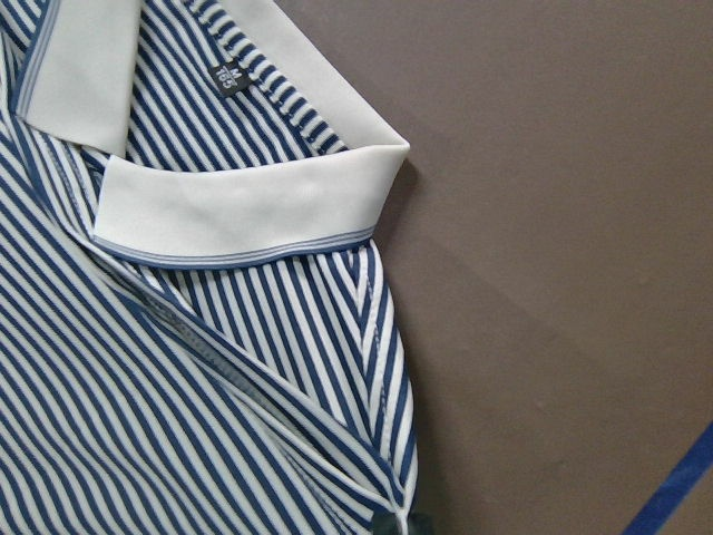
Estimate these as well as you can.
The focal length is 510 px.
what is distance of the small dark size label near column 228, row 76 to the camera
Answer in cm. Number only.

22.3

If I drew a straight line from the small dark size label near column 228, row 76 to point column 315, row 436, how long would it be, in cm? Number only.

15.5

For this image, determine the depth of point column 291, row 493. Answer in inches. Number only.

7.8

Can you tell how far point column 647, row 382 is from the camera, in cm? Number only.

20.6

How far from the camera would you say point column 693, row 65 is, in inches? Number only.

8.5

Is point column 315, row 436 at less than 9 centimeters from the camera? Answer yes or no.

no

